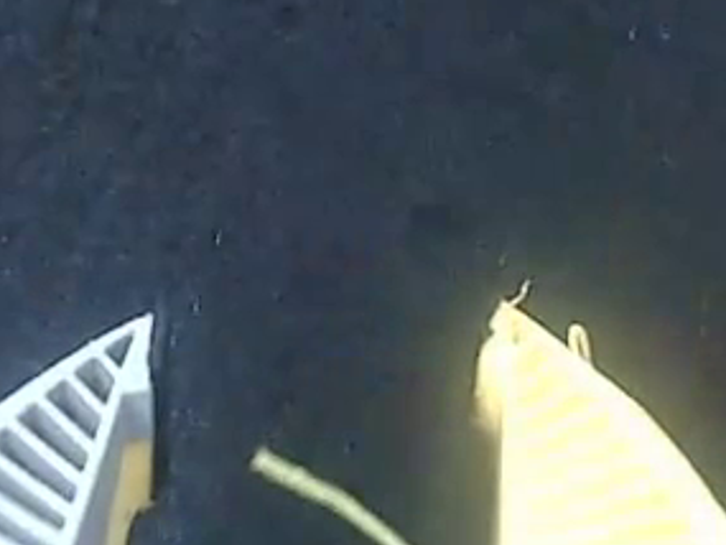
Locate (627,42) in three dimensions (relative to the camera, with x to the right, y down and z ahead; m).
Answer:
(0.054, -0.047, 0.235)

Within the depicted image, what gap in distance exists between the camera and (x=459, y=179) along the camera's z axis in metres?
0.21

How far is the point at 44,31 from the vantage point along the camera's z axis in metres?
0.21

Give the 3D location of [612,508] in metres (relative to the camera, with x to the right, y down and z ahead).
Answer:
(0.022, 0.020, 0.104)

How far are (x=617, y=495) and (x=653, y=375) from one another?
0.10 metres

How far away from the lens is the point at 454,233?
209mm

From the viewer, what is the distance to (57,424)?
0.11 m

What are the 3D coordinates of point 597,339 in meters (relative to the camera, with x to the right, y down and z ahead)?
(0.041, 0.012, 0.207)

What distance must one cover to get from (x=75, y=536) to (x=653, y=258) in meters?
0.14

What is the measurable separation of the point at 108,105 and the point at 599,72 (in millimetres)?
97

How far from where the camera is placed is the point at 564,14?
0.23 m

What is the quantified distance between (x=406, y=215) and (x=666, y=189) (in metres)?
0.05

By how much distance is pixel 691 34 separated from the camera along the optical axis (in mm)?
240

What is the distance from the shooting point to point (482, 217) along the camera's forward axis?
21.2cm

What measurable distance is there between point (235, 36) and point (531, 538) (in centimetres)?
13.7

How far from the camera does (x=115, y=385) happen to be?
0.391 feet

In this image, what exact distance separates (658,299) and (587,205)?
21mm

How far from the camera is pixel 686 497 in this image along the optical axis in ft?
0.34
